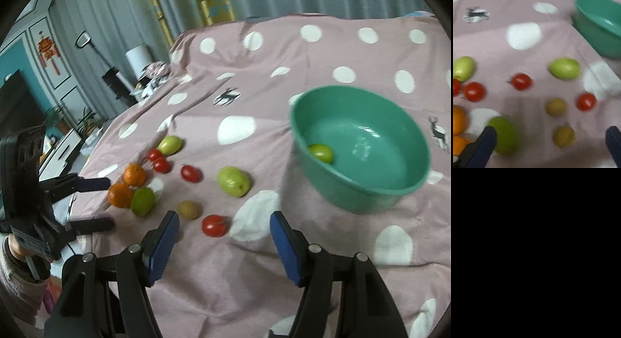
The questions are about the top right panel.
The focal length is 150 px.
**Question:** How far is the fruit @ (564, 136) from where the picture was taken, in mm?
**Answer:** 178

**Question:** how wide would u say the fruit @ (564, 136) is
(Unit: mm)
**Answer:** 28

